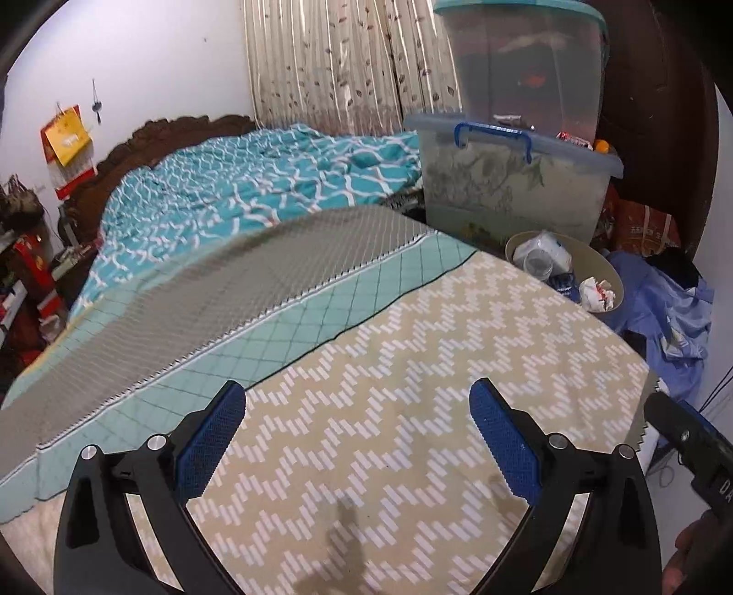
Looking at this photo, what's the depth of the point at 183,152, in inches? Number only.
59.6

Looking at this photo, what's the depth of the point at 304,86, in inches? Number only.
53.5

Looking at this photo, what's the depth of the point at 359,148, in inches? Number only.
32.3

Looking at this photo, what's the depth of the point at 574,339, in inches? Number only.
9.0

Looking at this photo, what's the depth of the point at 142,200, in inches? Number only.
49.2

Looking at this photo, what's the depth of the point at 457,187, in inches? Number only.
20.8

